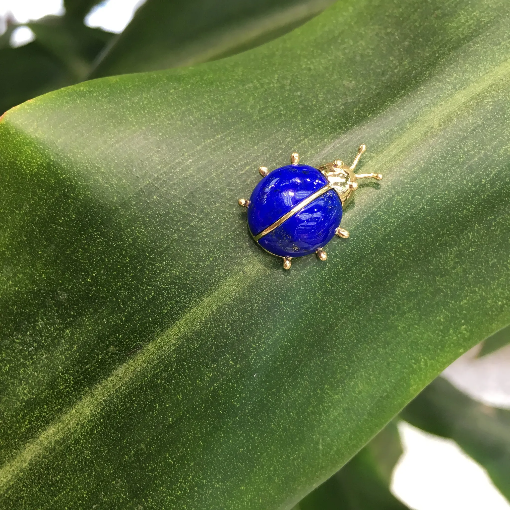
The camera depth at the gold center stripe at (294, 210) is 0.09 m.
The camera depth at point (109, 316) is 0.09 m.
By my estimate, the ladybug jewelry piece at (301, 207) is 0.09 m from the camera.
From the viewpoint of this photo, point (433, 150) is 0.09 m away.
Straight-line distance, the gold center stripe at (294, 210) to point (20, 350): 0.05 m.
The distance between the camera and point (174, 370) comes out to 0.09 m.
The distance between the camera and point (20, 350) comes out to 0.09 m.
